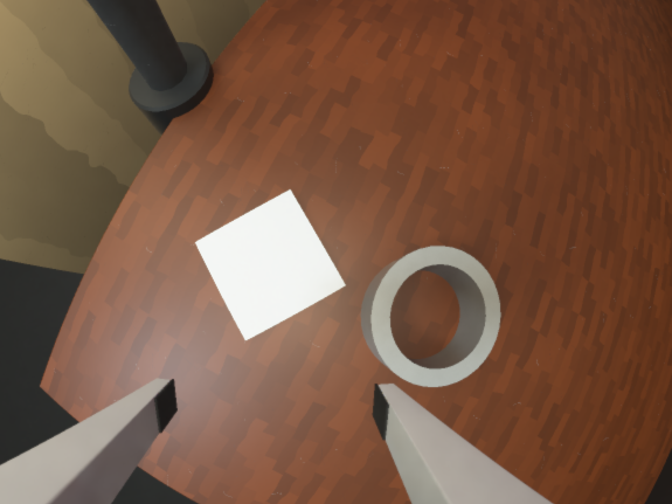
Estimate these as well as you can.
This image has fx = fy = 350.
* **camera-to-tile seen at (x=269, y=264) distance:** 0.283m
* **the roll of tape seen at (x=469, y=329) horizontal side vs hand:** right
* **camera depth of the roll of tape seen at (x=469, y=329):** 0.249m
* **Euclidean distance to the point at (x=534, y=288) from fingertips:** 0.278m
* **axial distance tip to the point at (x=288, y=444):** 0.129m
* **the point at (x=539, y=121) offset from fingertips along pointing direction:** 0.176m
